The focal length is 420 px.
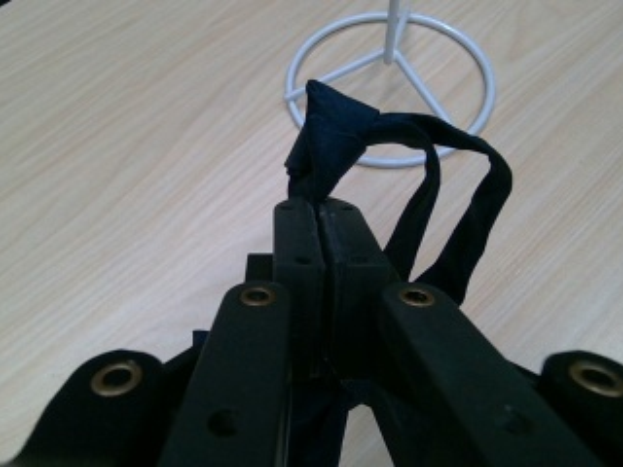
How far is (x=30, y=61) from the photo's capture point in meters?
0.322

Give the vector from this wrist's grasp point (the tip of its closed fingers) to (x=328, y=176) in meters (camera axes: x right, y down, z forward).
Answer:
(0.002, -0.018, 0.009)

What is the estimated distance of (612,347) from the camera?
0.707 ft

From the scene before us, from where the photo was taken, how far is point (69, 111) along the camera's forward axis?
0.297 m

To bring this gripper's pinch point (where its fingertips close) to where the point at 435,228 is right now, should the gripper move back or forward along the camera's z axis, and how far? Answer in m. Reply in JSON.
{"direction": "forward", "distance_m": 0.133}

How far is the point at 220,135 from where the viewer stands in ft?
0.920

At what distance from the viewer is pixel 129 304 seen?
0.234m

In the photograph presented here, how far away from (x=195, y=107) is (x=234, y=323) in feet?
0.839

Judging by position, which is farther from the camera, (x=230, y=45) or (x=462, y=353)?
(x=230, y=45)

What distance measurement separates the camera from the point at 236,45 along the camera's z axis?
31.6 centimetres

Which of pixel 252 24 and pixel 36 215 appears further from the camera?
pixel 252 24

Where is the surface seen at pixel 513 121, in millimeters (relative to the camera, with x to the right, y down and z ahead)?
(127, -71, 274)

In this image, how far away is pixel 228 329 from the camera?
0.067 m

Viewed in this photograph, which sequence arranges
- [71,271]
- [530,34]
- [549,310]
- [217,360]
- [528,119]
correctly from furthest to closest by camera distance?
[530,34] > [528,119] > [71,271] > [549,310] > [217,360]

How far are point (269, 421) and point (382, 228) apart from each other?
20.2 cm

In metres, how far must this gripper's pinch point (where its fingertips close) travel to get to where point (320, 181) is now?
0.019

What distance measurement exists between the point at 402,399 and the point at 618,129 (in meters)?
0.277

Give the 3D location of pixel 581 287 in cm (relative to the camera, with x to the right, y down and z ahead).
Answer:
(14.0, 2.8, 22.8)

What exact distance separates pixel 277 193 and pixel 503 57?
184 mm

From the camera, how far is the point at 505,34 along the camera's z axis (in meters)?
0.307

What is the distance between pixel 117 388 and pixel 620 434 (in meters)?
0.065

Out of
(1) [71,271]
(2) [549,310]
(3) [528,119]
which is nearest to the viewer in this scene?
(2) [549,310]

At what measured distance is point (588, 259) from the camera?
23.4 centimetres

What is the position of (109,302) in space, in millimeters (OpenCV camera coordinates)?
(-116, 40, 235)

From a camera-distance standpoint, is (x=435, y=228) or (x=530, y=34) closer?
(x=435, y=228)

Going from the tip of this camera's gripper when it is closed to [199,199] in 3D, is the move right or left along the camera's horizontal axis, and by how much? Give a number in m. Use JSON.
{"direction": "left", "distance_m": 0.073}

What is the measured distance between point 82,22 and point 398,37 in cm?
25.7
